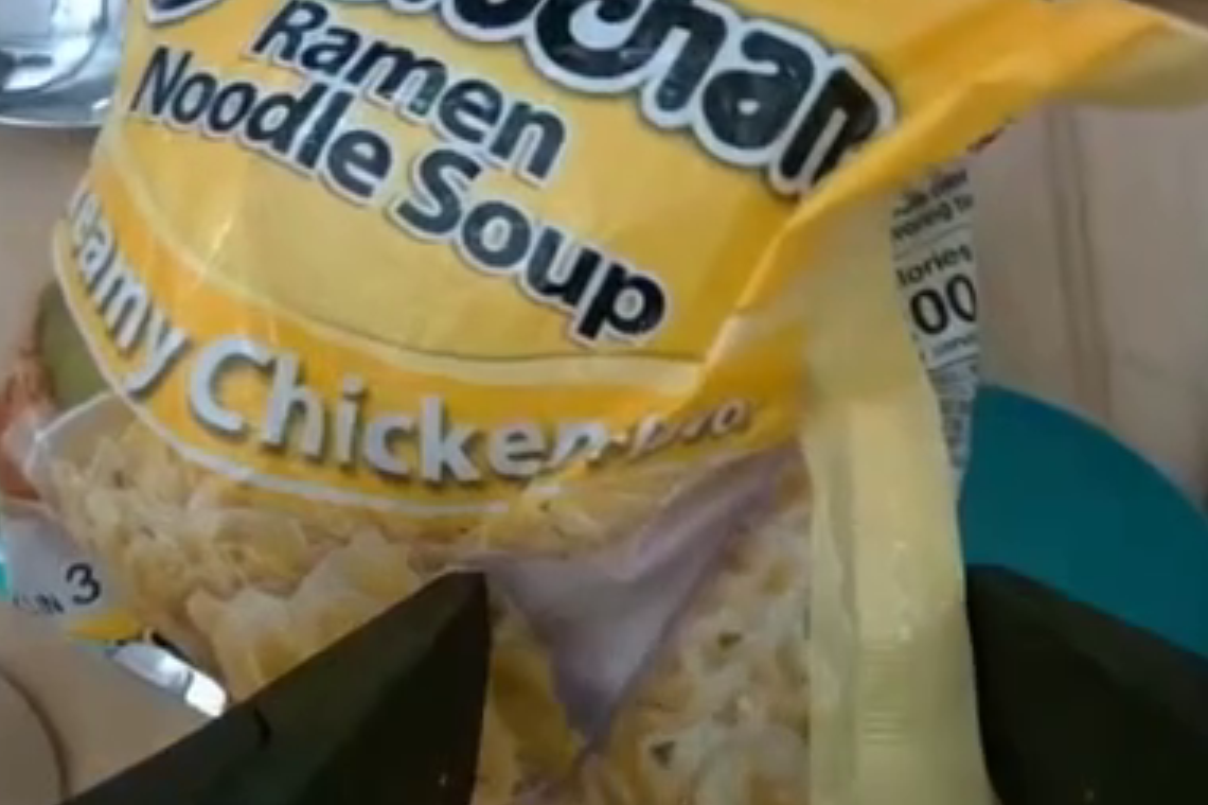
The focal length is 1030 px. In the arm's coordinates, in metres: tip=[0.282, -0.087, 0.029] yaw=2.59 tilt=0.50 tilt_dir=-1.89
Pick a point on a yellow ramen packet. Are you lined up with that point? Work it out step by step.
Yellow ramen packet: at (551, 412)
Going straight down, the gripper lands at: (713, 600)
Offset right in the image ≈ -0.015 m
Offset up in the image ≈ 0.018 m
Image right, in the arm's axes = (cos(yaw), sin(yaw)) = (cos(2.59), sin(2.59)) = (-0.852, 0.524)
Image up, in the arm's axes = (-sin(yaw), cos(yaw)) = (-0.524, -0.852)
Move = offset right × image right + offset up × image up = -0.015 × (-0.852, 0.524) + 0.018 × (-0.524, -0.852) = (0.003, -0.023) m
Target = tip + move = (0.282, -0.087) + (0.003, -0.023) = (0.285, -0.110) m
Distance to move = √(0.003² + (-0.023)²) = 0.023 m
Lined up (within 0.02 m)? 0.023 ≥ 0.02, so no
